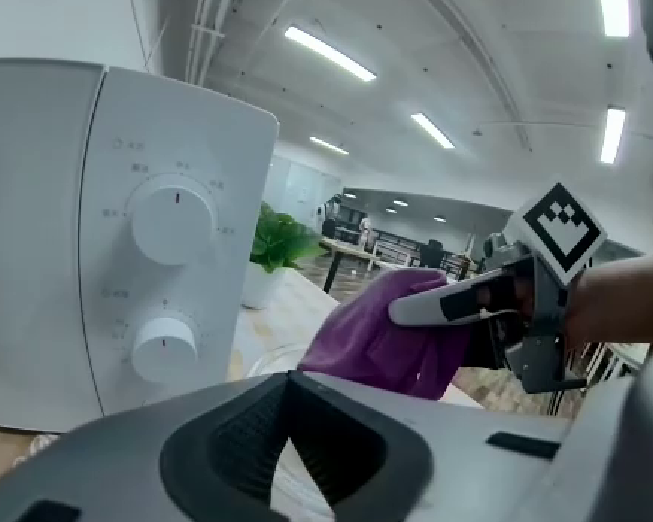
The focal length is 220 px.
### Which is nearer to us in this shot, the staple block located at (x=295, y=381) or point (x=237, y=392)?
This image doesn't seem to have a staple block in it.

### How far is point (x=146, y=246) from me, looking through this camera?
Estimated at 80 millimetres.

